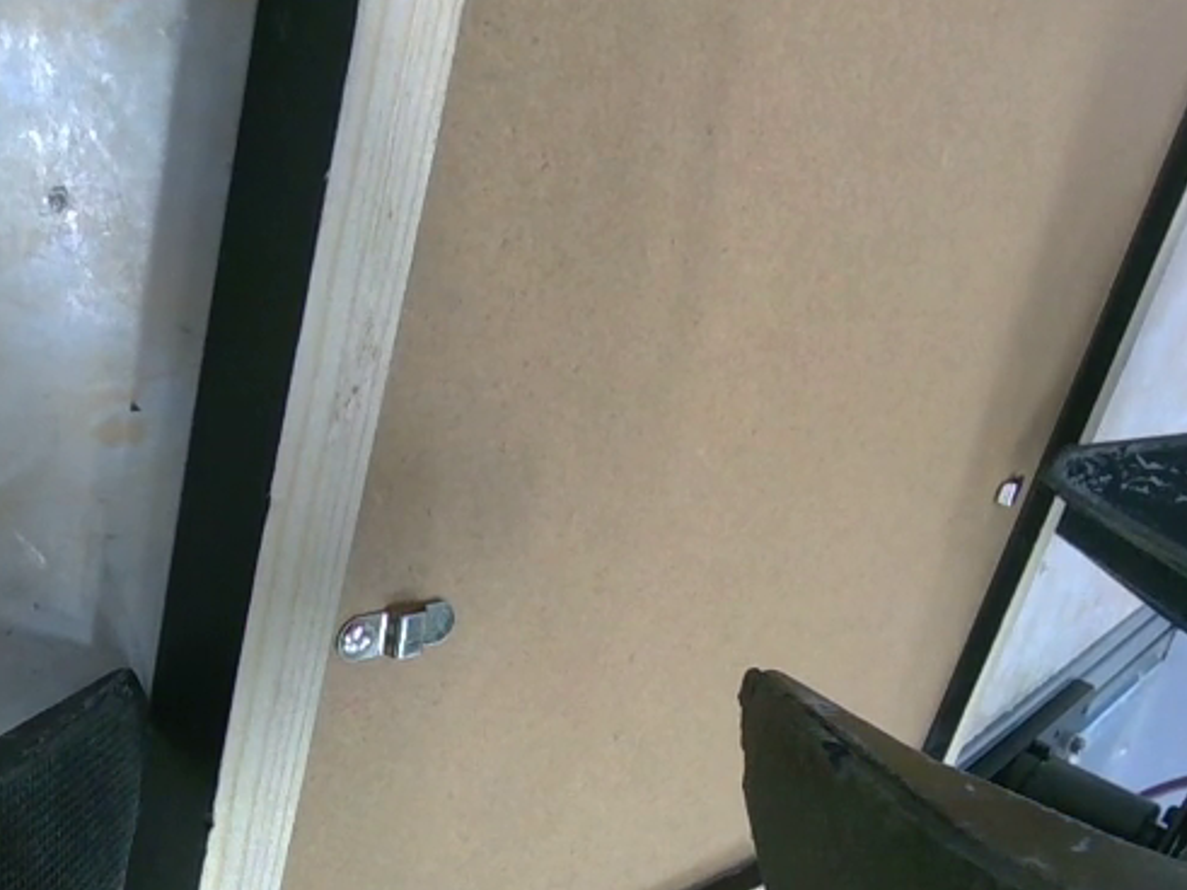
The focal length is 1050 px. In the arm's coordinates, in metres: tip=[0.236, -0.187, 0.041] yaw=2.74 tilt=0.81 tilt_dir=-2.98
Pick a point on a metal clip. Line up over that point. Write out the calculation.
Metal clip: pixel (390, 634)
Where the gripper would land: (358, 646)
Error right in the picture ≈ 0.006 m
Error up in the picture ≈ 0.001 m
Picture right, in the arm's axes = (cos(yaw), sin(yaw)) = (cos(2.74), sin(2.74)) = (-0.920, 0.391)
Picture up, in the arm's axes = (-sin(yaw), cos(yaw)) = (-0.391, -0.920)
Move = error right × picture right + error up × picture up = 0.006 × (-0.920, 0.391) + 0.001 × (-0.391, -0.920) = (-0.006, 0.001) m
New position = tip + move = (0.236, -0.187) + (-0.006, 0.001) = (0.230, -0.186) m
Length of the move = √((-0.006)² + 0.001²) = 0.006 m
Lined up before moving (within 0.02 m)? 0.006 < 0.02, so yes
